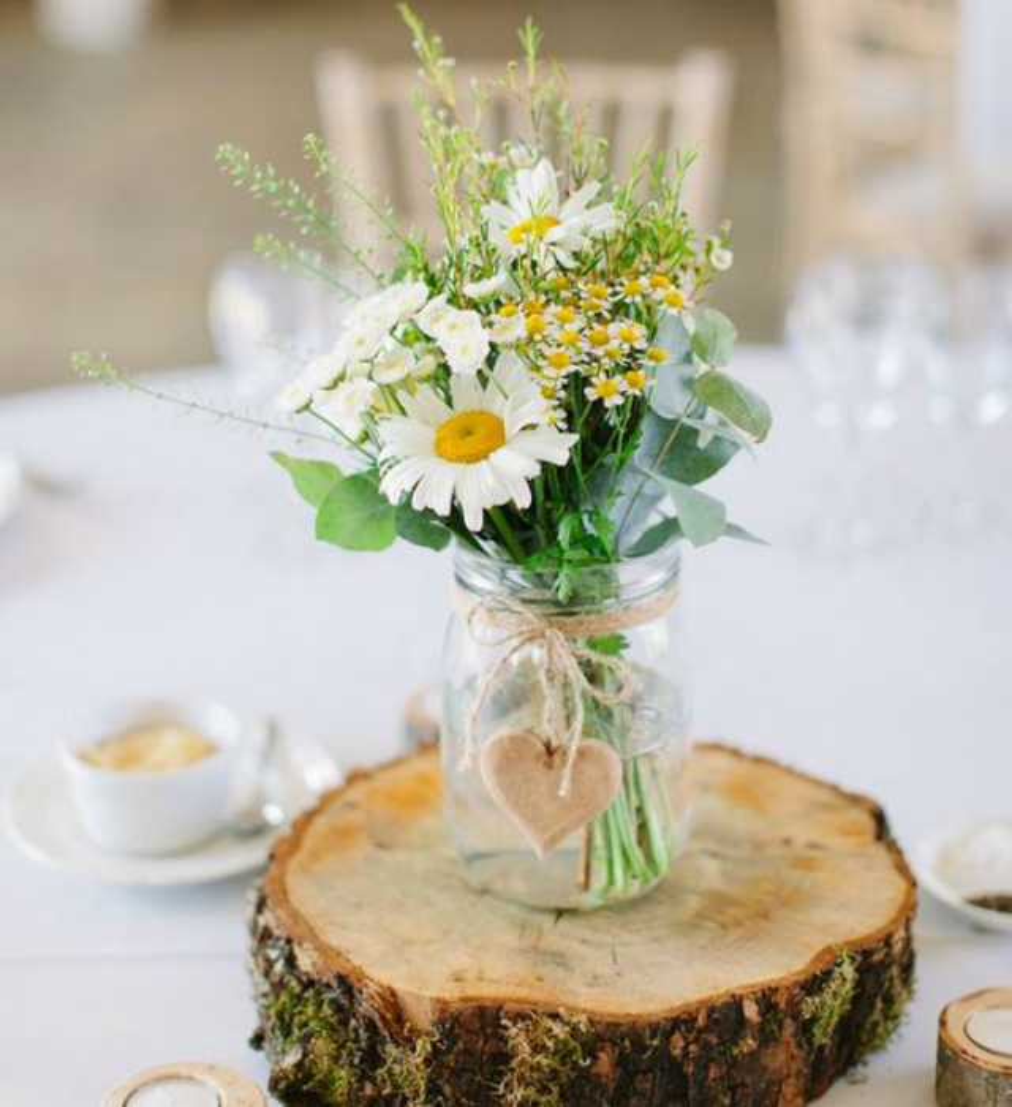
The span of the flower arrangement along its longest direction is 34.0cm.
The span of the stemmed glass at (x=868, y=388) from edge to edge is 7.5cm.
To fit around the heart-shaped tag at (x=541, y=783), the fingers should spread 5.3cm.
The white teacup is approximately 7.9cm in width.
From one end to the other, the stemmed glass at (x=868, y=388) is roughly 16.4cm.
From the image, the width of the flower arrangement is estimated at 24.0cm.
